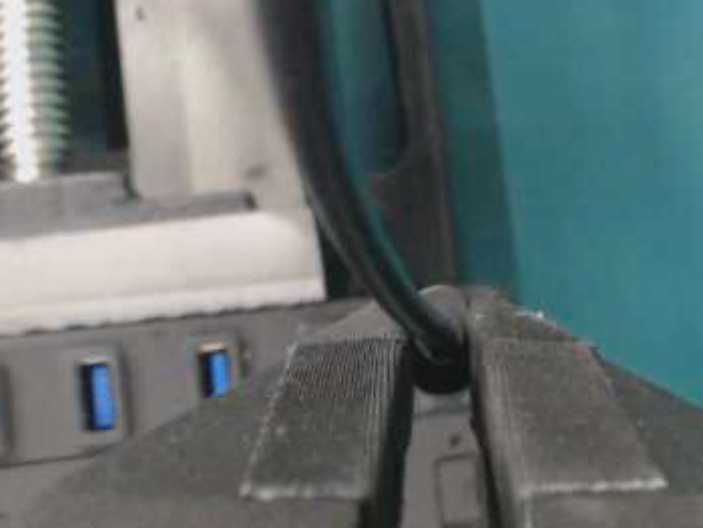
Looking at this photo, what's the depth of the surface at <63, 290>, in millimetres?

~235 mm.

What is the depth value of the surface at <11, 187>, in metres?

~0.243 m.

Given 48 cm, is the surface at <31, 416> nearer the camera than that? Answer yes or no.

Yes.

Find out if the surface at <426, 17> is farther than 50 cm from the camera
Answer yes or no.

No.

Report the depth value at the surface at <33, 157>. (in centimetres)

~24.9 cm.

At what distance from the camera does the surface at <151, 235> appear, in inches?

~9.3 in.

